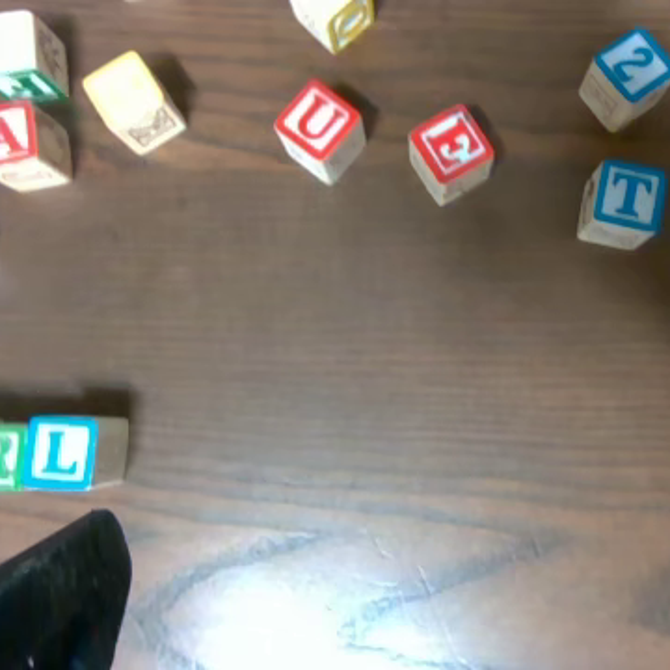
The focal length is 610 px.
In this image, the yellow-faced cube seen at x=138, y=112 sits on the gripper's left.
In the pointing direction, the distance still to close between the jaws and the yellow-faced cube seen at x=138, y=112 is 222 mm.
